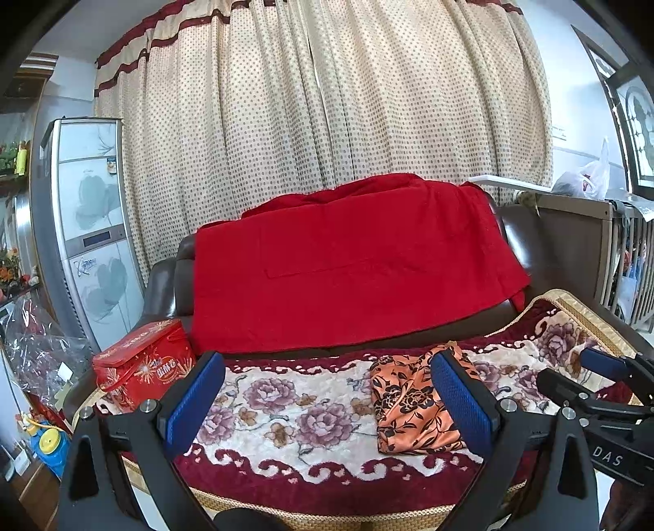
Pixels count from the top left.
Question: Estimate the distance between the camera and pixel (436, 250).
Answer: 73.8cm.

Question: Estimate the distance between the camera and pixel (170, 166).
Answer: 92.0cm.

Question: Estimate the distance between the camera and pixel (446, 216).
Answer: 73.8cm.

Question: Estimate the distance between the camera and pixel (134, 175).
Answer: 90.9cm.

Question: Estimate the distance between the camera and pixel (347, 469).
Answer: 35.2cm.

